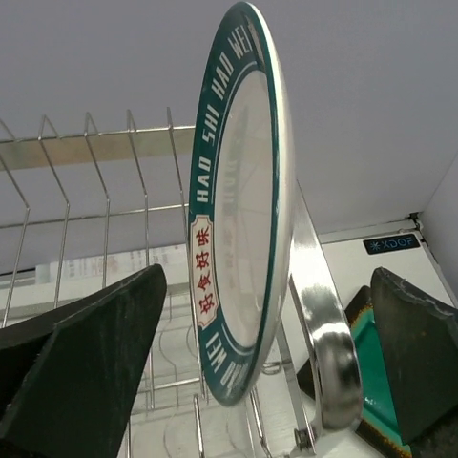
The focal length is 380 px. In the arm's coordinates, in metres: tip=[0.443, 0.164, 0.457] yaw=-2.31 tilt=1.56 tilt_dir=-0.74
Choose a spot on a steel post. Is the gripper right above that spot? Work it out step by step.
Steel post: at (317, 315)
Spot straight below the gripper: (266, 276)
Offset right in the image ≈ 0.022 m
Offset up in the image ≈ -0.005 m
Image right, in the arm's axes = (cos(yaw), sin(yaw)) = (cos(-2.31), sin(-2.31)) = (-0.674, -0.739)
Image up, in the arm's axes = (-sin(yaw), cos(yaw)) = (0.739, -0.674)
Move = offset right × image right + offset up × image up = 0.022 × (-0.674, -0.739) + (-0.005) × (0.739, -0.674) = (-0.019, -0.013) m
New position = tip + move = (0.443, 0.164) + (-0.019, -0.013) = (0.424, 0.151) m
Length of the move = √((-0.019)² + (-0.013)²) = 0.023 m
Lined up (within 0.02 m)? 0.023 ≥ 0.02, so no
